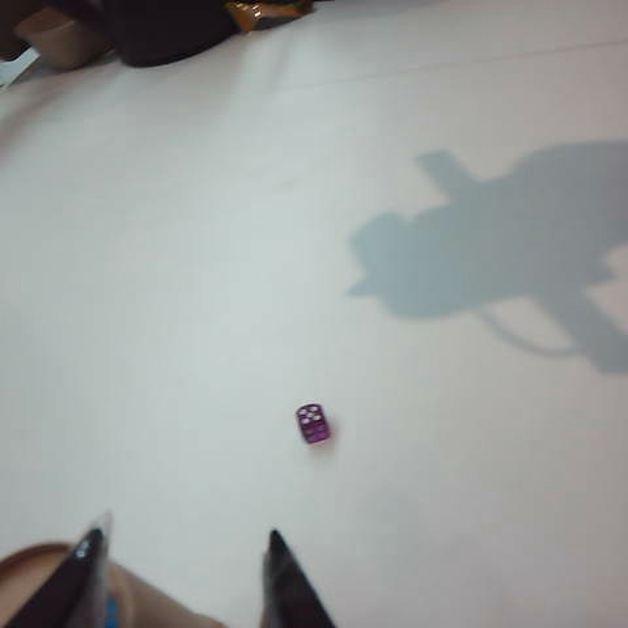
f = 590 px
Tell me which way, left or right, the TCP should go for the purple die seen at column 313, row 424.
Right.
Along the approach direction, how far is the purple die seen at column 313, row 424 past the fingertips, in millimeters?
133 millimeters.
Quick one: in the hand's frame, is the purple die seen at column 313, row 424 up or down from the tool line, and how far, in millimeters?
Down 83 millimeters.
